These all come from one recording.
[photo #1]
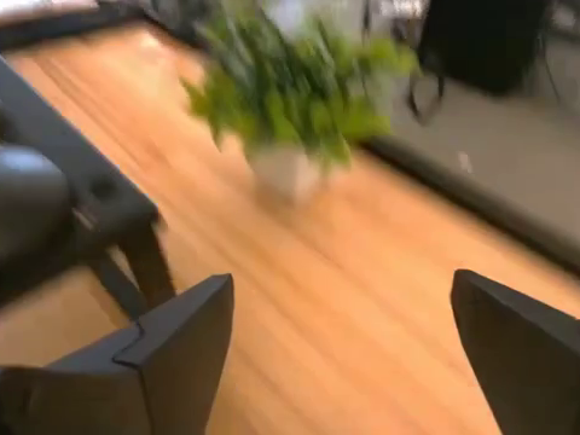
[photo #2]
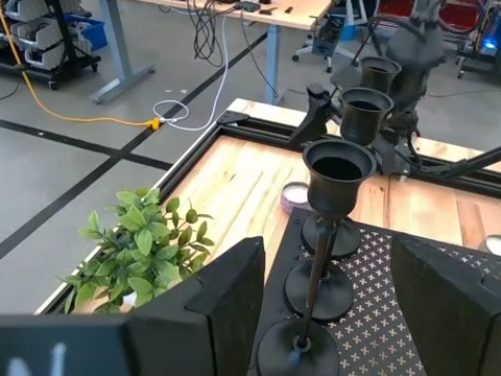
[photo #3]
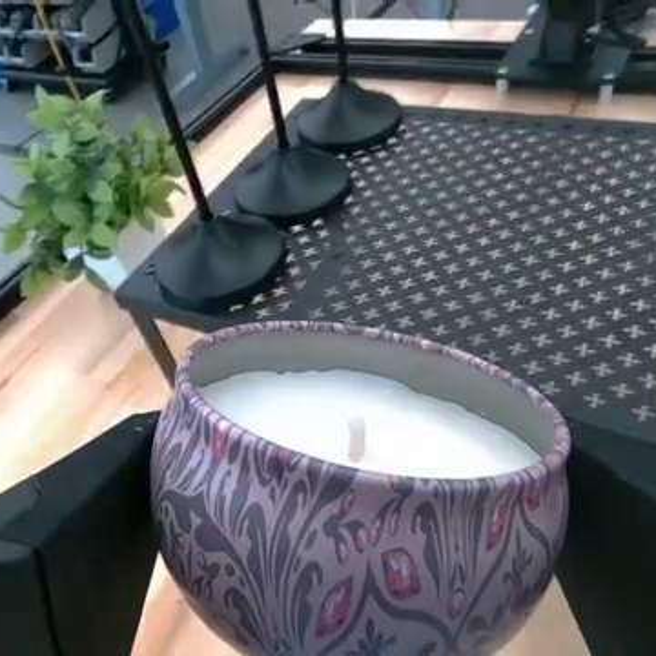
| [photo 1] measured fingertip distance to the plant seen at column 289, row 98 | 188 mm. |
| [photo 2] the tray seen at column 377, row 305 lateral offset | 66 mm right. |
